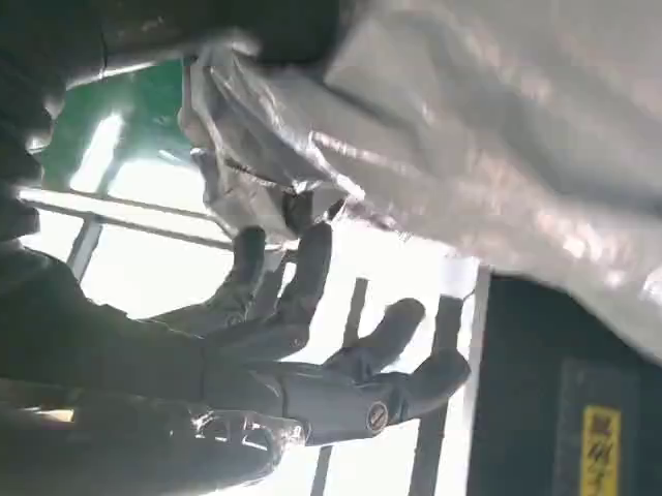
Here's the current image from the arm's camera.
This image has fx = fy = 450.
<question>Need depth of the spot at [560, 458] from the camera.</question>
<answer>268 mm.</answer>
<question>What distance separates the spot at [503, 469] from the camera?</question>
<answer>268 mm.</answer>
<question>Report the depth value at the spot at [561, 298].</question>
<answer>299 mm.</answer>
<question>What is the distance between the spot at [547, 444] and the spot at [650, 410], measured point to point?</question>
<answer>71 mm.</answer>
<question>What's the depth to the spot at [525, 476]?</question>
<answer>266 mm.</answer>
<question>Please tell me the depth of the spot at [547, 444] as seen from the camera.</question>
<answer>271 mm.</answer>
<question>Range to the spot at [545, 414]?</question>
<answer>276 mm.</answer>
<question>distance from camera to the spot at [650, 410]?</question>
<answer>274 mm.</answer>
